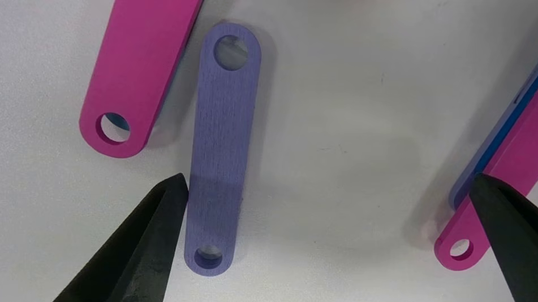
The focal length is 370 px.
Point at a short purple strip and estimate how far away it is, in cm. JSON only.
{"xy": [220, 152], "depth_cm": 12.2}
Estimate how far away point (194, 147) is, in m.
0.12
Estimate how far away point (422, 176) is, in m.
0.14
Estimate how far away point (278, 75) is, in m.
0.12
